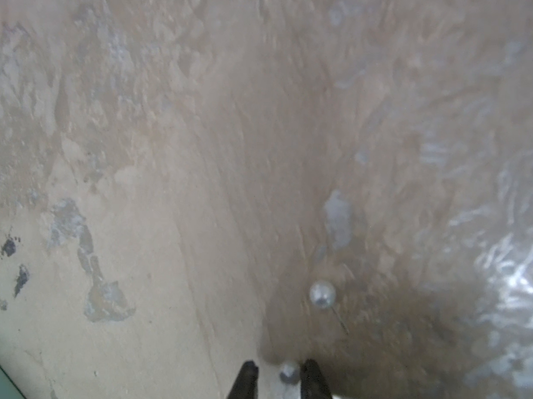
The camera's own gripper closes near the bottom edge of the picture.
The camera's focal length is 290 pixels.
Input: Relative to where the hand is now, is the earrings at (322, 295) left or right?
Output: right
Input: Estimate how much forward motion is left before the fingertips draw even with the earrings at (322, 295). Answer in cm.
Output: 0.8
